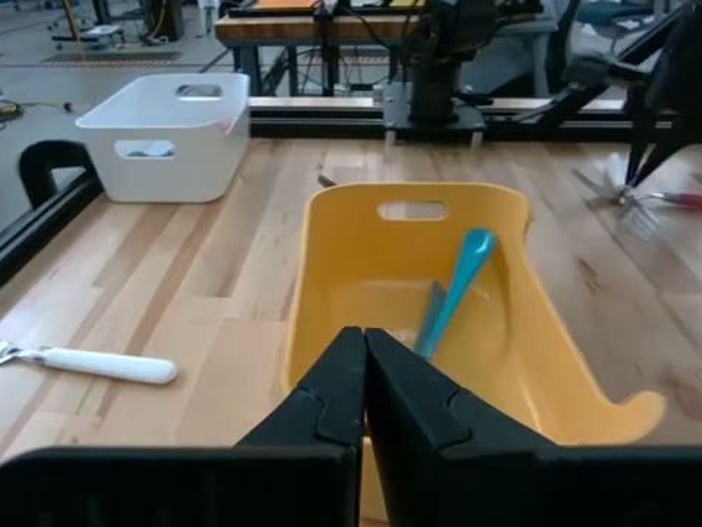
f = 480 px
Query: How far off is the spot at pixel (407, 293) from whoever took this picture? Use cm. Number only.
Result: 35.2
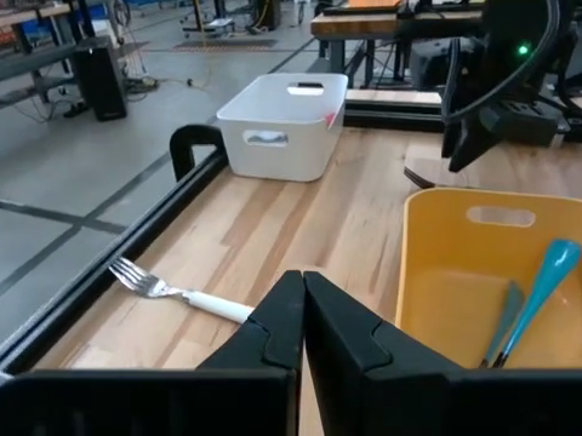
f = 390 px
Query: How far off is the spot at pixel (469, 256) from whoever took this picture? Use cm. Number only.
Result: 33.6
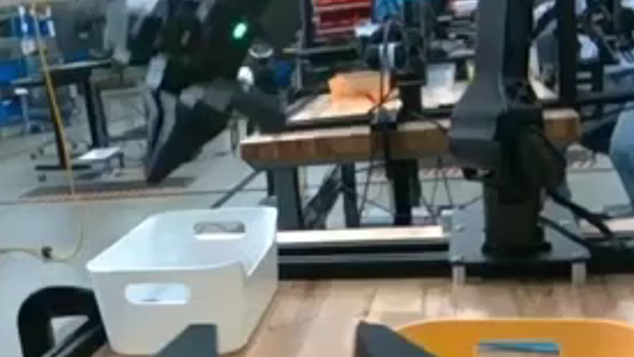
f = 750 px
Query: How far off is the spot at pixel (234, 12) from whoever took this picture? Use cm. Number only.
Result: 54.4
